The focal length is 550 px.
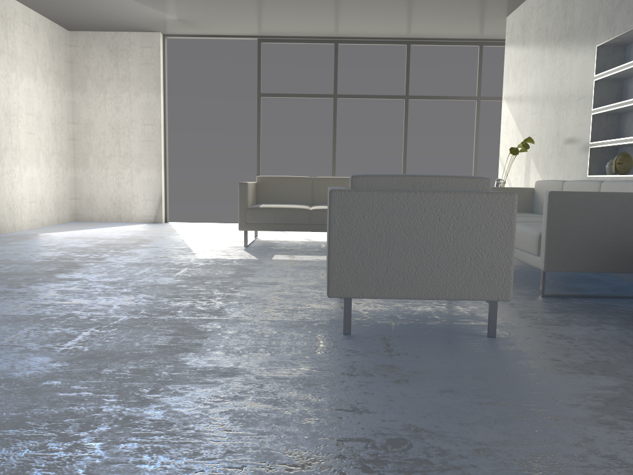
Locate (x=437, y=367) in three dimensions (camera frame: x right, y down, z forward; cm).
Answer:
(41, 44, 188)

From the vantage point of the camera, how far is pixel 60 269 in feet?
12.1

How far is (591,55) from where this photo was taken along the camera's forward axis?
423 centimetres

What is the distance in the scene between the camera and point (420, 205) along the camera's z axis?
7.13 feet

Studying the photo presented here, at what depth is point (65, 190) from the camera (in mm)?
7144

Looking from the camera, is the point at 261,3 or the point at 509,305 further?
the point at 261,3

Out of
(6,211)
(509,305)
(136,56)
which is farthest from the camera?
(136,56)

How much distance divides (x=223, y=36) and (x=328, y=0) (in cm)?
203

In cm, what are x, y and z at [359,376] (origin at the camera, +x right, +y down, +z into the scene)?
(14, 45, 177)

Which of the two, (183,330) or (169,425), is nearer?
(169,425)

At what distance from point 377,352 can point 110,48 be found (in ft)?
21.7

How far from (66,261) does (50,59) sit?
386 cm

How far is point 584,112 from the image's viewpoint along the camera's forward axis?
4.32 metres

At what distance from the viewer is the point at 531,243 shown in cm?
314

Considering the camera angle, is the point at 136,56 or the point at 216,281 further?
the point at 136,56

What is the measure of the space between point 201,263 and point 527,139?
309cm

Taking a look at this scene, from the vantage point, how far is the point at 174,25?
6.82 m

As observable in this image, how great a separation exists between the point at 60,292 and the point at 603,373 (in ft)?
8.52

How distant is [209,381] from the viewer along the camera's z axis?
5.60 ft

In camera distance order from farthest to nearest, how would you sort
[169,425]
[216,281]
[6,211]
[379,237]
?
[6,211] → [216,281] → [379,237] → [169,425]

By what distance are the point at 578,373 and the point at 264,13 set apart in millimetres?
5537

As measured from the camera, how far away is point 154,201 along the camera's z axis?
7.39 m

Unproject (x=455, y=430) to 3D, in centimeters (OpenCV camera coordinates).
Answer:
(36, 49, 140)
